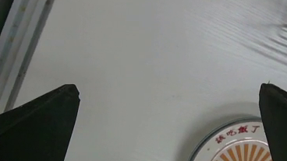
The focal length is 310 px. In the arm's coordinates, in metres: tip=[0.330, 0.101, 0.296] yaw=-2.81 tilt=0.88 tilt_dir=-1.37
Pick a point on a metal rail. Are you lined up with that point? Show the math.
Metal rail: pixel (36, 5)
Where the gripper would land, going straight down: (144, 65)
Offset right in the picture: about -0.143 m
Offset up in the picture: about 0.082 m
Picture right, in the arm's axes = (cos(yaw), sin(yaw)) = (cos(-2.81), sin(-2.81)) = (-0.946, -0.326)
Picture up, in the arm's axes = (-sin(yaw), cos(yaw)) = (0.326, -0.946)
Move = offset right * picture right + offset up * picture up = -0.143 * (-0.946, -0.326) + 0.082 * (0.326, -0.946) = (0.162, -0.031) m
New position = tip + move = (0.330, 0.101) + (0.162, -0.031) = (0.492, 0.070) m
Distance to move = sqrt(0.162^2 + (-0.031)^2) = 0.165 m
Lined up (within 0.02 m)? 0.165 >= 0.02, so no
